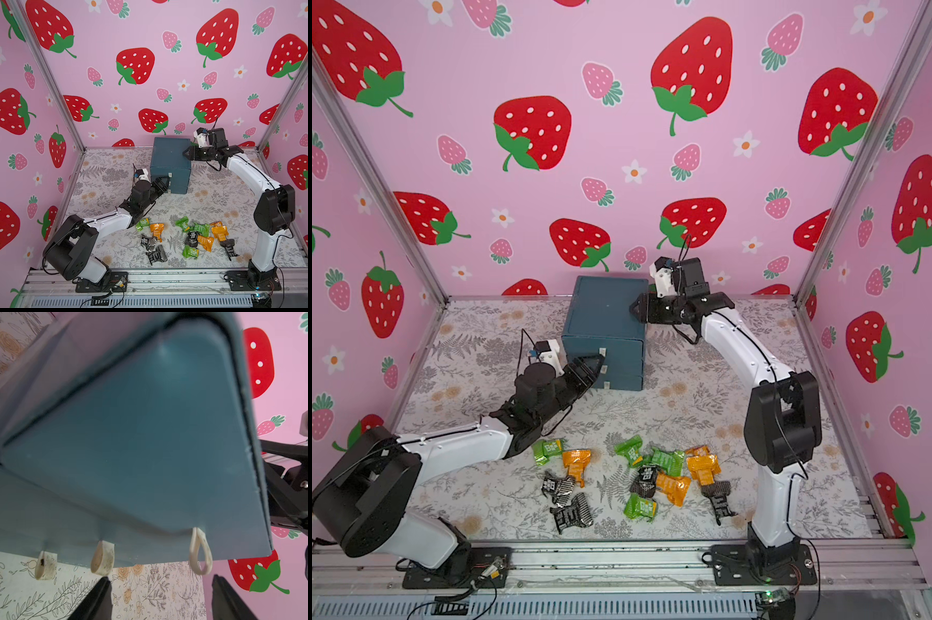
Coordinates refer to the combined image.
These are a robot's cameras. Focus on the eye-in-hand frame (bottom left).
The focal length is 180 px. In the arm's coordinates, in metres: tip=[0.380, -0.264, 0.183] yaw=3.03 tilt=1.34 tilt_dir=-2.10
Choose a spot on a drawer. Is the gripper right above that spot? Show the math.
Drawer: pixel (122, 438)
Where the gripper would land: (3, 598)
Gap right in the picture: about -0.068 m (as if seen from straight overhead; perspective puts the point's pixel right of the landing spot)
Gap up in the picture: about 0.024 m
Picture right, in the arm's axes = (cos(yaw), sin(yaw)) = (cos(3.03), sin(3.03)) = (-0.994, 0.111)
Picture up, in the arm's axes = (-sin(yaw), cos(yaw)) = (-0.111, -0.994)
Move = gap right * picture right + gap up * picture up = -0.068 * (-0.994, 0.111) + 0.024 * (-0.111, -0.994) = (0.065, -0.031) m
Goal = tip + move = (0.380, -0.264) + (0.065, -0.031) = (0.445, -0.295) m
Distance to move = sqrt(0.065^2 + (-0.031)^2) = 0.072 m
Lined up (within 0.02 m)? 0.072 >= 0.02, so no
